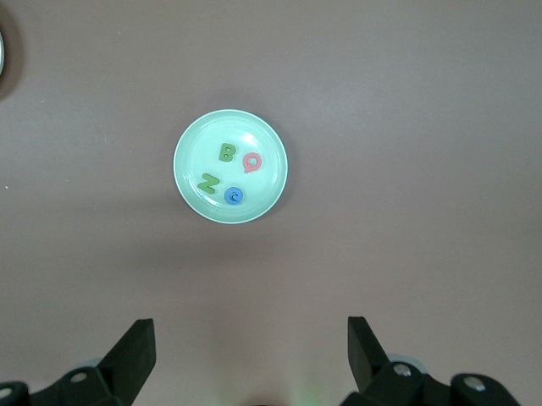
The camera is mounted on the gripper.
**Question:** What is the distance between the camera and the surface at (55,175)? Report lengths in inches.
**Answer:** 23.7 inches

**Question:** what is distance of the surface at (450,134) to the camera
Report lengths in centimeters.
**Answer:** 57.8 centimeters

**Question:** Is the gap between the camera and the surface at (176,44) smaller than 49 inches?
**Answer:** yes

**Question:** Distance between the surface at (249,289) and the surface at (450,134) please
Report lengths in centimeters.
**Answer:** 46.6 centimeters

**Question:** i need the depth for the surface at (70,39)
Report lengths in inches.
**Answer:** 22.0 inches

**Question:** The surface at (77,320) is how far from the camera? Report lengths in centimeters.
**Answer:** 65.3 centimeters

